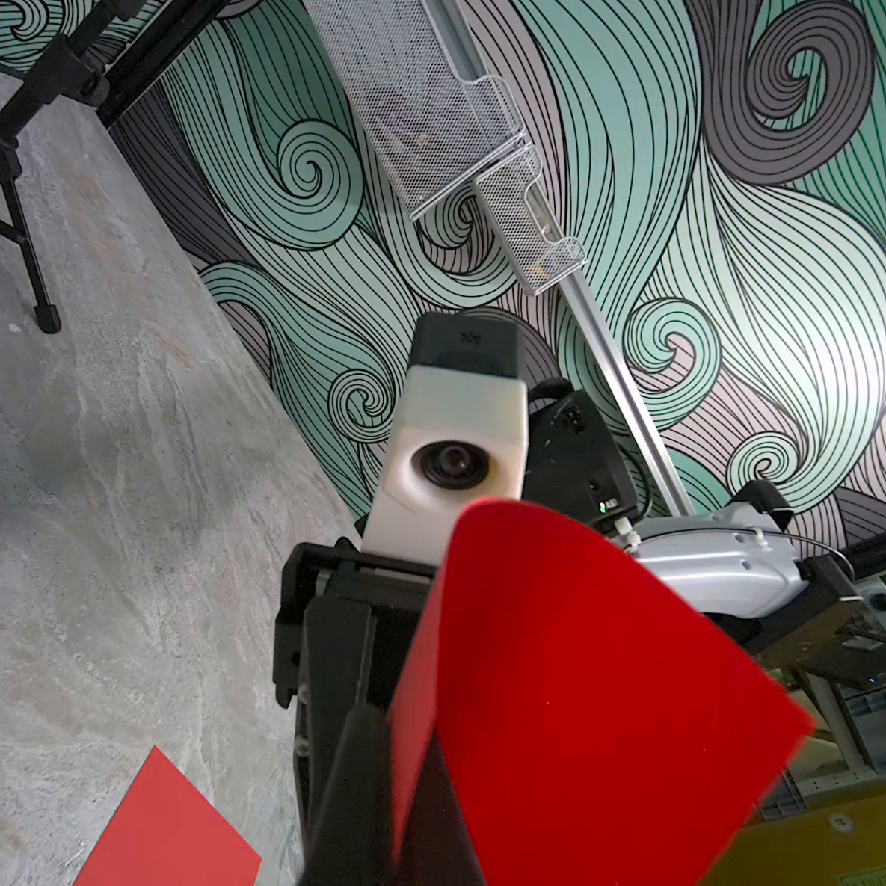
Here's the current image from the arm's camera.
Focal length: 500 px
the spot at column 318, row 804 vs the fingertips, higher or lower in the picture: Lower
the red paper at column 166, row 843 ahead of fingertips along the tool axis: 4.5 in
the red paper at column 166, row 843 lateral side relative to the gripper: Left
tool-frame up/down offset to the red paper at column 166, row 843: 10.3 in down
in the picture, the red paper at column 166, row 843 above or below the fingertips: Below
